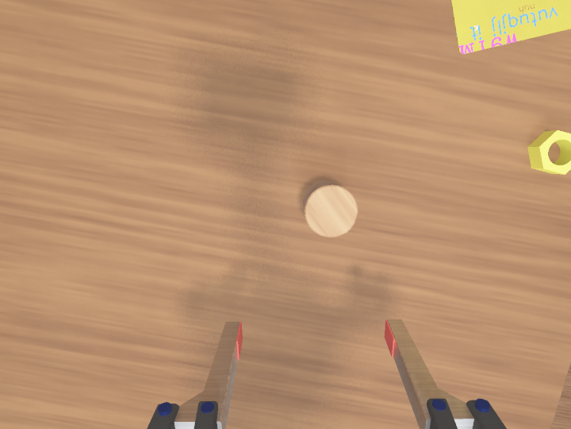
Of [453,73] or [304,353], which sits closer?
[453,73]

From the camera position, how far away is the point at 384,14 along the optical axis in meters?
0.257

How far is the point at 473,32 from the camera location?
25.7cm

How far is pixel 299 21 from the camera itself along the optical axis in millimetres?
258

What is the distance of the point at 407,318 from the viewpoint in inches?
11.31

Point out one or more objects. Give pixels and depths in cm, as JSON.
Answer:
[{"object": "nut", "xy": [542, 148], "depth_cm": 25.5}, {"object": "cylinder", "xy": [329, 209], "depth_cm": 23.2}]

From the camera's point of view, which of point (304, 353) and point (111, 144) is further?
point (304, 353)

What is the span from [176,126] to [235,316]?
0.469ft

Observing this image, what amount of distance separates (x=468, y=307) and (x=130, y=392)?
0.862 feet

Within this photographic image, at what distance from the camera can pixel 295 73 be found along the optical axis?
263 mm

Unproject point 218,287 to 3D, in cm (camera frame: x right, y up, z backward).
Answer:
(-4.9, -5.3, -28.6)

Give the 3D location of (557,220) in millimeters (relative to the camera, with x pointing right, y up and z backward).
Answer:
(192, -4, -275)

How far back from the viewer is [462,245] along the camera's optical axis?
279 mm

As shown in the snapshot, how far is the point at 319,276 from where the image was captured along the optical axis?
0.931 feet

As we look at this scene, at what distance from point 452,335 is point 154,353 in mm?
224

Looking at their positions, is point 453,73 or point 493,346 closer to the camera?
point 453,73

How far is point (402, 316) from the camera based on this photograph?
0.942ft

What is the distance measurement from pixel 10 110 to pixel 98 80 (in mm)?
66
